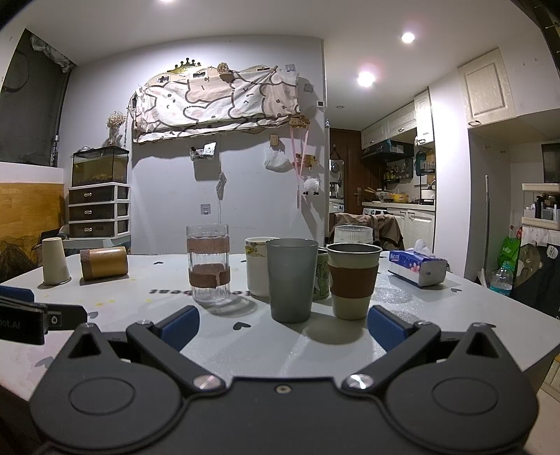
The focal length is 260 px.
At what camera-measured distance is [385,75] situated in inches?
68.95

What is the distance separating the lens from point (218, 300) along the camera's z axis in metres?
0.448

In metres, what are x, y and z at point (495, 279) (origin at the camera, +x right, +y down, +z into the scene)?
(1.365, 0.238, 1.286)

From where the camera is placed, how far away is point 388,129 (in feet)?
9.077

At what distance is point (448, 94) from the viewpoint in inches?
59.98

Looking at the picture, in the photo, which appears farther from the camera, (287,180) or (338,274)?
(287,180)

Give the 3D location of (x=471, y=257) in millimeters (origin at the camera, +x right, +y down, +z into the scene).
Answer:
(1371, 107, 1567)

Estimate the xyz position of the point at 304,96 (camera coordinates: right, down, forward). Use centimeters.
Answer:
(10.9, -86.0, 136.0)

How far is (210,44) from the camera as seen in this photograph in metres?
1.246

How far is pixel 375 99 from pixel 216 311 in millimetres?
2685

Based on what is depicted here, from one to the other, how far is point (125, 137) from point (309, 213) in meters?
1.230

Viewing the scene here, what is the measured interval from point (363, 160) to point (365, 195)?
533 mm

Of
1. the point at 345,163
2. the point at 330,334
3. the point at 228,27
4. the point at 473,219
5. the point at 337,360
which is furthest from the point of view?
the point at 345,163

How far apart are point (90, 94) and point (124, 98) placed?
331 mm

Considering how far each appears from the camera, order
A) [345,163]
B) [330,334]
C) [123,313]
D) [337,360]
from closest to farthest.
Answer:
[337,360] < [330,334] < [123,313] < [345,163]

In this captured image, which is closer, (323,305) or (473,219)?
(323,305)

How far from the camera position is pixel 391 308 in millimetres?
410

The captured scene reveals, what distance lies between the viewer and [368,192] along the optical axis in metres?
3.536

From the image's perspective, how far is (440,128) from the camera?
1736mm

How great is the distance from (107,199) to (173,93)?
2.370 feet

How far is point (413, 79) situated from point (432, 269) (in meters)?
2.054

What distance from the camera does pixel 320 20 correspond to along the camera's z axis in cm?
112.2

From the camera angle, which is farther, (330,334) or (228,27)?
(228,27)
